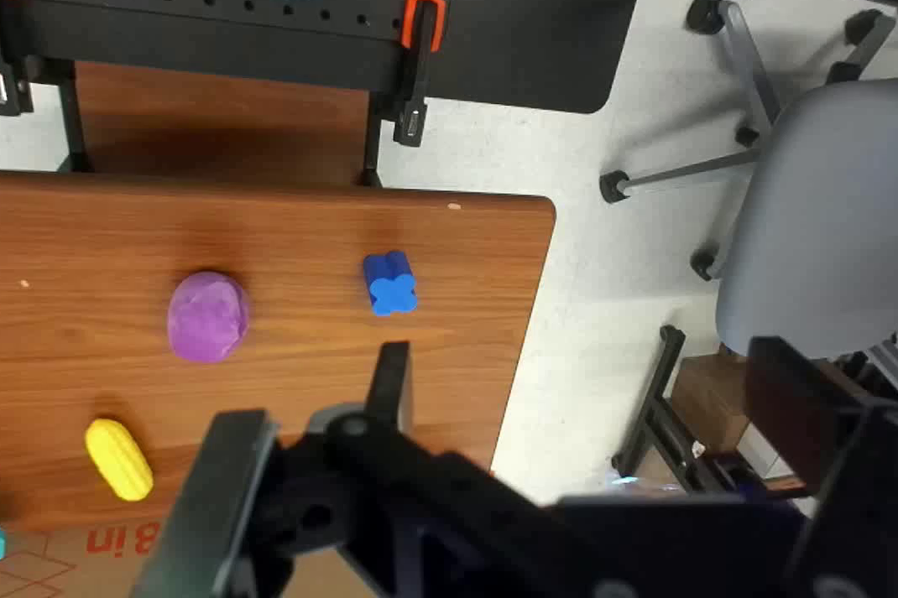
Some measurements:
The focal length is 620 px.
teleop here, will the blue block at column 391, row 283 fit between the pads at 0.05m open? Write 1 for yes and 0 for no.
1

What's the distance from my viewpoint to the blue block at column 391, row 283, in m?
The blue block at column 391, row 283 sits about 0.468m away.

